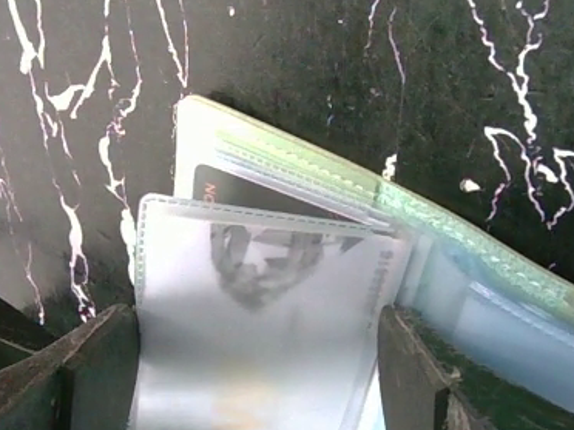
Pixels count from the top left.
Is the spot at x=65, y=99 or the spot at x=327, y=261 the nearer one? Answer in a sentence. The spot at x=65, y=99 and the spot at x=327, y=261 differ in depth, and the closer of them is the spot at x=327, y=261.
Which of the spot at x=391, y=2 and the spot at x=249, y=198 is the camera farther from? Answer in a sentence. From the camera's viewpoint, the farther of the spot at x=391, y=2 and the spot at x=249, y=198 is the spot at x=249, y=198.
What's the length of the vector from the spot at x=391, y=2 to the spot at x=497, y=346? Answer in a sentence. The distance from the spot at x=391, y=2 to the spot at x=497, y=346 is 6.8 cm.
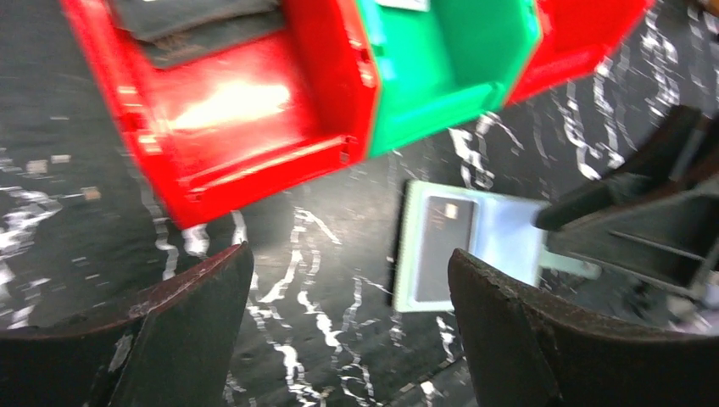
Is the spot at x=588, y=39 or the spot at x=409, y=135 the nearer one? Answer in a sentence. The spot at x=588, y=39 and the spot at x=409, y=135 differ in depth, and the closer of them is the spot at x=409, y=135.
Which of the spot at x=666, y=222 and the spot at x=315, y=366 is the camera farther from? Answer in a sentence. From the camera's viewpoint, the farther of the spot at x=666, y=222 and the spot at x=315, y=366 is the spot at x=315, y=366.
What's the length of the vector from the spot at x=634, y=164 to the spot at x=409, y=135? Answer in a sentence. The distance from the spot at x=634, y=164 to the spot at x=409, y=135 is 16.0 cm.
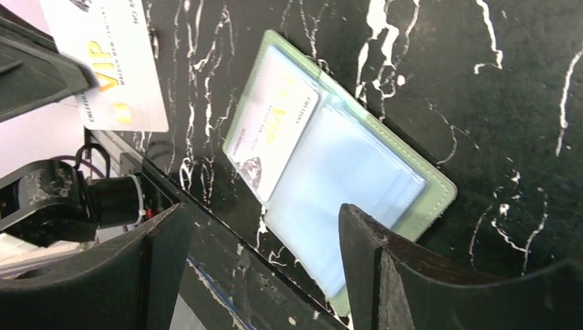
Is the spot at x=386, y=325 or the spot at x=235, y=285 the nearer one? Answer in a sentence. The spot at x=386, y=325 and the spot at x=235, y=285 differ in depth, and the closer of them is the spot at x=386, y=325.
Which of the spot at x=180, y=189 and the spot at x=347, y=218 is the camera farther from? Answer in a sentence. From the camera's viewpoint, the farther of the spot at x=180, y=189 and the spot at x=347, y=218 is the spot at x=180, y=189.
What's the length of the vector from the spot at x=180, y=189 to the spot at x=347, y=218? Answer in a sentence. The distance from the spot at x=180, y=189 to the spot at x=347, y=218 is 28.2 cm.
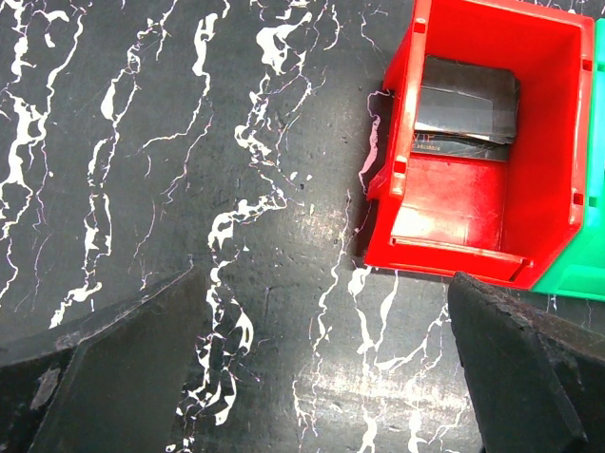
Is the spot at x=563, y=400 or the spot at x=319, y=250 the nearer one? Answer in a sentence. The spot at x=563, y=400 and the spot at x=319, y=250 differ in depth, and the closer of them is the spot at x=563, y=400.
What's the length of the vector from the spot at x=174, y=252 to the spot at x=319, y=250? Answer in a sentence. The distance from the spot at x=174, y=252 to the spot at x=319, y=250 is 10.4 cm.
